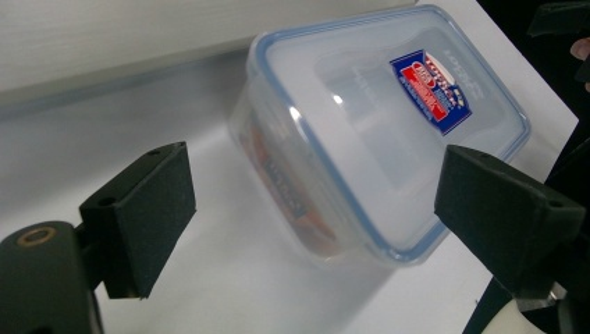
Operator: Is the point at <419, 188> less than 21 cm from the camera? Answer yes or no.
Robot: Yes.
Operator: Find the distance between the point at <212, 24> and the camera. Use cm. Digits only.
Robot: 19.9
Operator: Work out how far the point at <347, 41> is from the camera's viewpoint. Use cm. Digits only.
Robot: 16.0
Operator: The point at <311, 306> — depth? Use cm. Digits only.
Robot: 16.7
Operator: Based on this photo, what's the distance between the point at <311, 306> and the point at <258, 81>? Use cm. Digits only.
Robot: 12.3
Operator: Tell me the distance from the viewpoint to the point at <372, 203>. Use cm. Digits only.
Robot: 12.6
